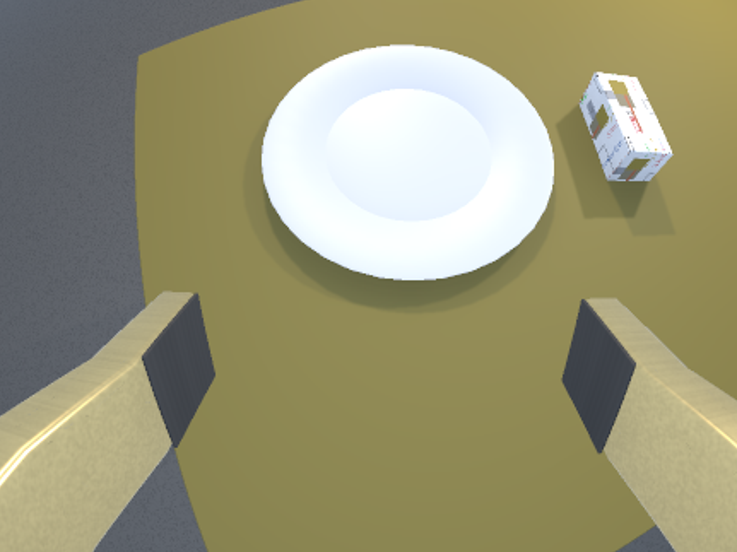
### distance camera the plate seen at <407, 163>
Approximately 34.9 centimeters.

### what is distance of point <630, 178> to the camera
Approximately 33.8 centimeters.

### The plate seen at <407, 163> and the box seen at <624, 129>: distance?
Approximately 19.3 centimeters.

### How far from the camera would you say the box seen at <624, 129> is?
Approximately 30.7 centimeters.

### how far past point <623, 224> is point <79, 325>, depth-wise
Approximately 77.3 centimeters.

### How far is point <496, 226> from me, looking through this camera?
Approximately 31.7 centimeters.

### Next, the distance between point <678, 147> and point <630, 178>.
Approximately 9.8 centimeters.

